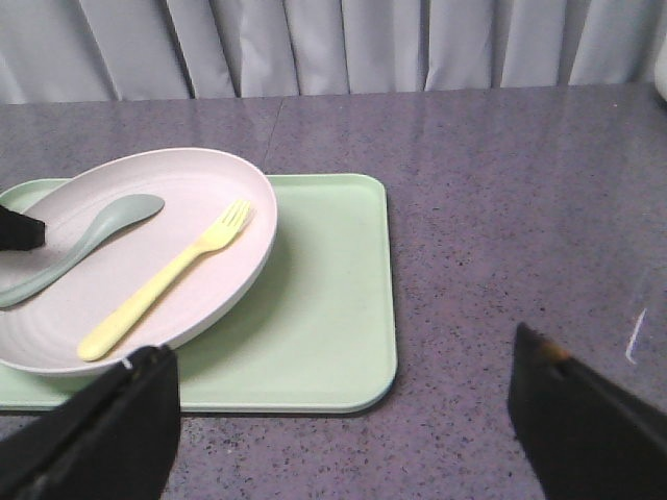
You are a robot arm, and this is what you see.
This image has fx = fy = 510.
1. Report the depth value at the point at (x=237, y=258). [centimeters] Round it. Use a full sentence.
Along the camera's viewing axis, the point at (x=237, y=258) is 42 centimeters out.
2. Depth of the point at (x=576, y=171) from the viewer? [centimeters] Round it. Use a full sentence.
The distance between the lens and the point at (x=576, y=171) is 51 centimeters.
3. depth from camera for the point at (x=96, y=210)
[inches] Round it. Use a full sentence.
Seen from the camera, the point at (x=96, y=210) lies at a depth of 18 inches.
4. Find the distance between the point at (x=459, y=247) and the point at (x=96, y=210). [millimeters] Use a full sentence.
The segment joining the point at (x=459, y=247) and the point at (x=96, y=210) has a length of 316 millimeters.
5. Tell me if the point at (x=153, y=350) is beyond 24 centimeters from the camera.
no
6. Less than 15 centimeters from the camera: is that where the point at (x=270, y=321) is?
no
